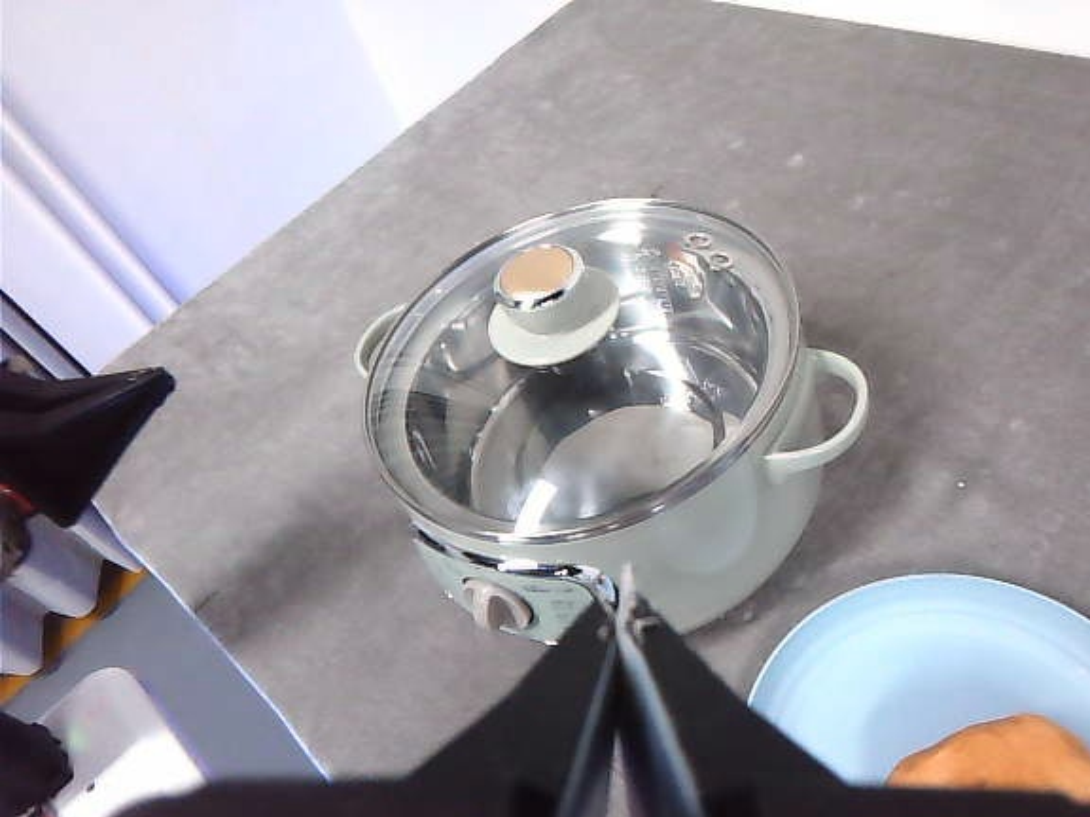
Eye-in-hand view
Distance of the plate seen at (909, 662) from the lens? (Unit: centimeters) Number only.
44.3
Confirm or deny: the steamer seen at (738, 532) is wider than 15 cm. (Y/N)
Y
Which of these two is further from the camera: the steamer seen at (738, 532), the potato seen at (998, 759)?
steamer
